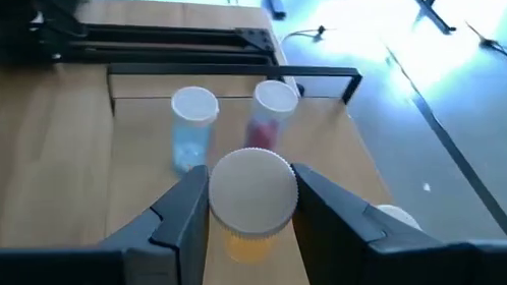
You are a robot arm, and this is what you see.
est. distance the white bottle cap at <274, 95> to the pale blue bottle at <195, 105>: 5 centimeters
